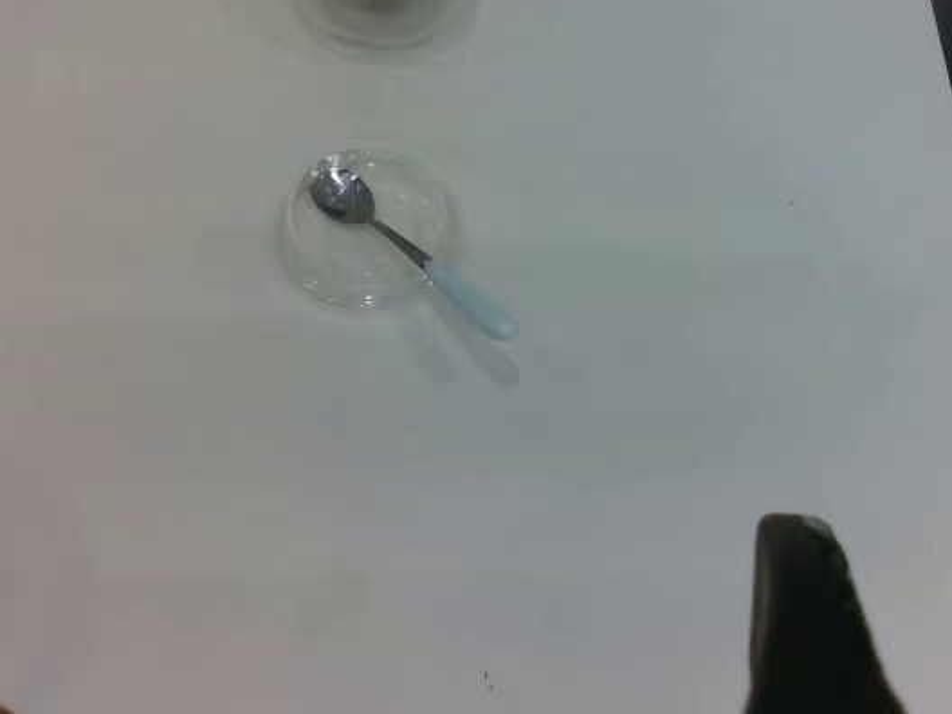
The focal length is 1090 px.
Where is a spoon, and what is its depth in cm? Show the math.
Pixel: (343, 195)
Edges: (316, 175), (518, 326)
Span in pixels = √((518 - 316)² + (326 - 175)²) = 252 px
True span ≈ 12.6 cm
Distance from the camera = focal length · true span / span in pixels = 1090 · 12.6 / 252 = 54.5 cm
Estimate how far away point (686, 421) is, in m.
0.50
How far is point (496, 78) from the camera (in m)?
0.59
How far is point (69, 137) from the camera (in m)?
0.55
